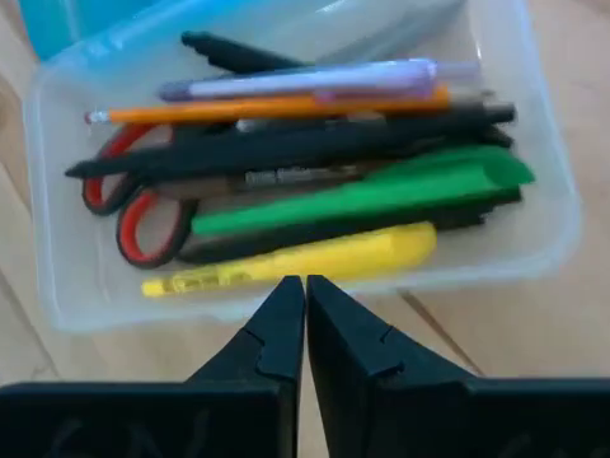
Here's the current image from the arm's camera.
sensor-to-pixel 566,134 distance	5.9 in
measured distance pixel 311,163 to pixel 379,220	1.4 in
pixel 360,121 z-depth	6.4 in
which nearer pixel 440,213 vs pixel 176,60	Pixel 440,213
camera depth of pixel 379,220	6.3 in
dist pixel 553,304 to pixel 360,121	3.7 in
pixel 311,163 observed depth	6.7 in
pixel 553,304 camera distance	5.9 in
